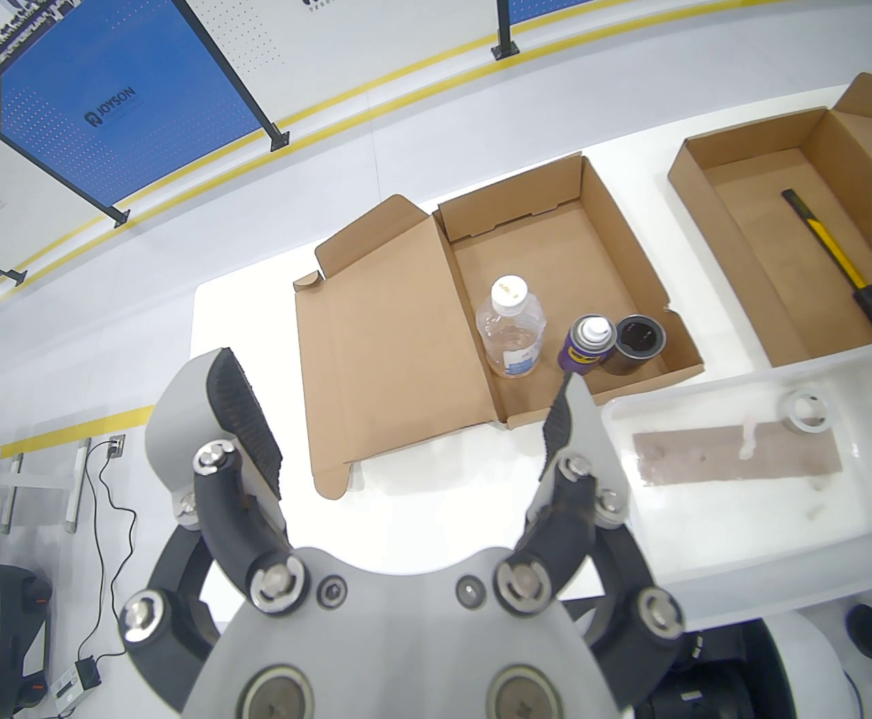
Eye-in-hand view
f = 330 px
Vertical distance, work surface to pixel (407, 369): 4.5 centimetres
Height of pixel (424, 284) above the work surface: 5.7 centimetres
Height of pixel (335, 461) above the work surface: 2.2 centimetres
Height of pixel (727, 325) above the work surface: 0.0 centimetres
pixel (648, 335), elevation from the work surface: 6.5 centimetres
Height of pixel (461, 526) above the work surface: 0.0 centimetres
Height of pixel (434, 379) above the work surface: 5.3 centimetres
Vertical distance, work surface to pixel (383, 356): 3.7 centimetres
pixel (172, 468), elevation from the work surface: 37.3 centimetres
